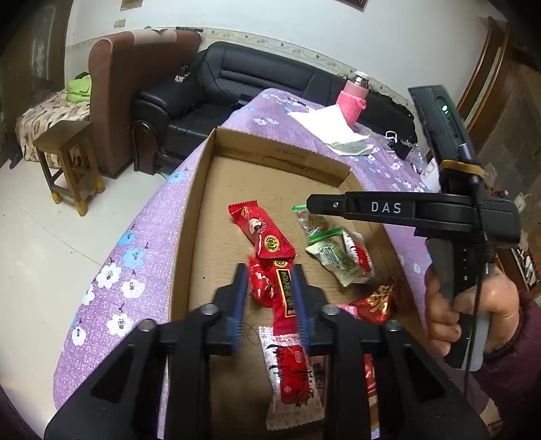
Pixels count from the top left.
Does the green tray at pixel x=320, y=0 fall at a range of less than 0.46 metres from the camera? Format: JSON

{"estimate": null}

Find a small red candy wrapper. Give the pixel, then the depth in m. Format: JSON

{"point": [260, 284], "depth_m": 0.142}

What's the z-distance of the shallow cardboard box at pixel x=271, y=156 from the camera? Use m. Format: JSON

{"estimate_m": 0.262}

